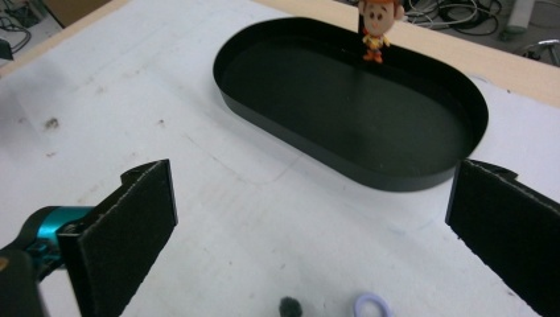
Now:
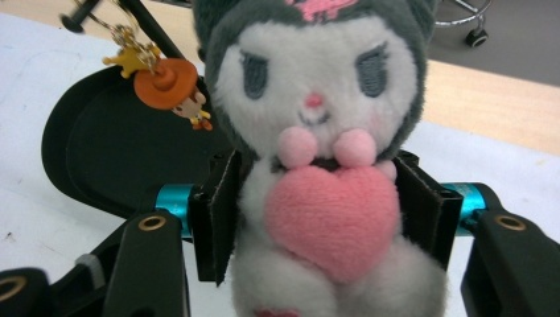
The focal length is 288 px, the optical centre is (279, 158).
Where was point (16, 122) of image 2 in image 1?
[190, 49]
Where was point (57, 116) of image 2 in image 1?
[230, 44]
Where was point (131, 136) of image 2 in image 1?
[282, 75]
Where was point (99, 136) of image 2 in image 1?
[254, 70]
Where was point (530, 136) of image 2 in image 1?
out of view
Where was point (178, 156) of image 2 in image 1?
[321, 97]
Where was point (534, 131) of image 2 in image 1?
out of view
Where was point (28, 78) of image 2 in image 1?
[208, 24]
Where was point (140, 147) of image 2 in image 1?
[288, 84]
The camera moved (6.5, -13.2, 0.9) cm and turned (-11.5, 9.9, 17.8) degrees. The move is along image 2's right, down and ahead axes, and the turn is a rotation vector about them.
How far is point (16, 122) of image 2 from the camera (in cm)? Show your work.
Match in image 1: (190, 49)
Lens distortion: small
Corrected for the turn = (190, 49) rotated by (11.5, -9.9, -17.8) degrees = (74, 13)
Shift in y = 13 - 122 = -109 px
Pixels from centre = 13 - 158 = -145 px
Depth = (focal length · move down - pixels from centre · move ahead) / shift = (288 · (-13.2) - (-145) · 0.9) / (-109) = (-3801.6 - (-130.5)) / (-109) = -3671.1 / (-109) = 33.7 cm
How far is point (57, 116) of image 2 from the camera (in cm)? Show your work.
Match in image 1: (230, 44)
Lens distortion: small
Corrected for the turn = (230, 44) rotated by (11.5, -9.9, -17.8) degrees = (120, -5)
Shift in y = -5 - 116 = -121 px
Pixels from centre = -5 - 158 = -163 px
Depth = (focal length · move down - pixels from centre · move ahead) / shift = (288 · (-13.2) - (-163) · 0.9) / (-121) = (-3801.6 - (-146.7)) / (-121) = -3654.9 / (-121) = 30.2 cm
